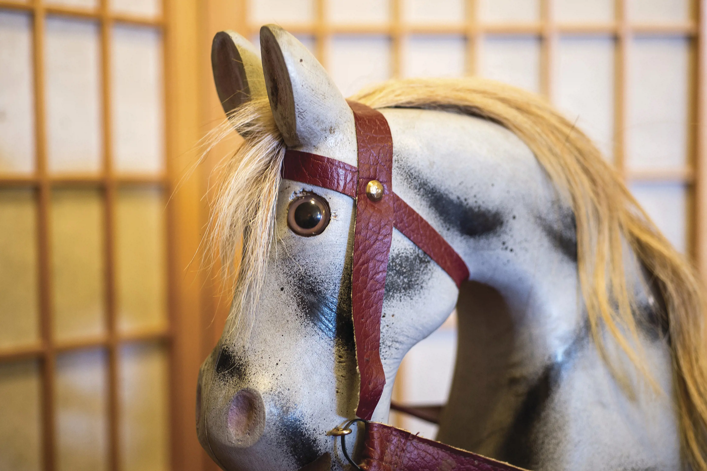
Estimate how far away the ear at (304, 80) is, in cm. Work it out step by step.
Edges: (261, 27), (326, 138)
Physical size: about 8.2 cm
Apparent size = sqrt((326 - 261)^2 + (138 - 27)^2) = 129 px
Focal length: about 1170 px
Distance = focal length * physical size / apparent size = 1170 * 8.2 / 129 = 74.4 cm
